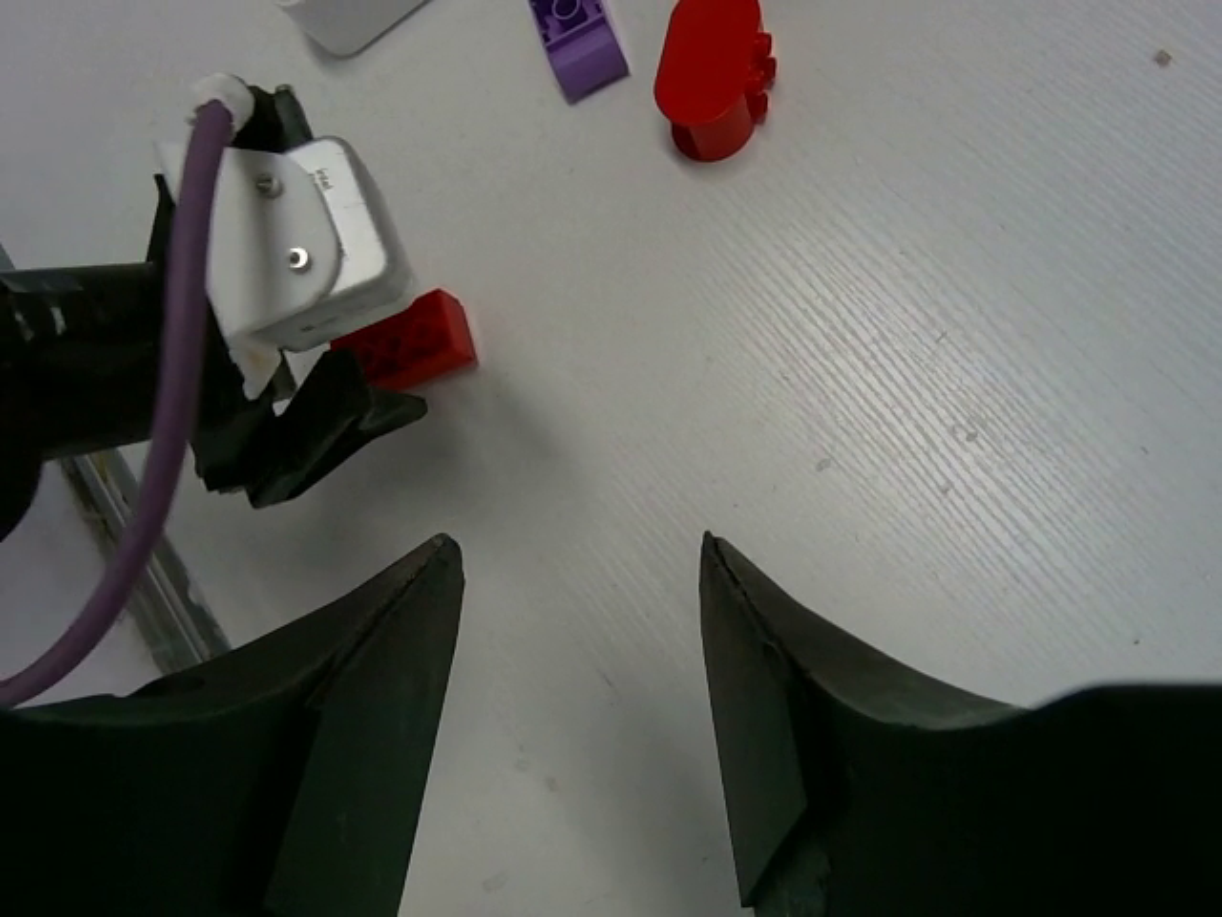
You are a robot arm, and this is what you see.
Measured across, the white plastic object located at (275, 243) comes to 3 cm.
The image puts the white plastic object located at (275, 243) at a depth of 17 cm.
